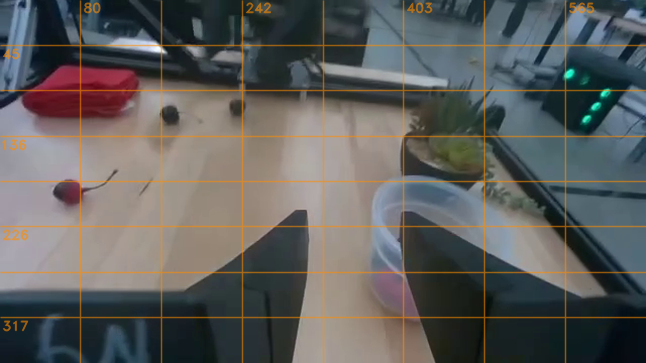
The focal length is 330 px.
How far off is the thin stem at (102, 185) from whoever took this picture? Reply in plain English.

Estimated at 343 millimeters.

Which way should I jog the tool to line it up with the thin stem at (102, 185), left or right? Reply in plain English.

Left for the thin stem at (102, 185).

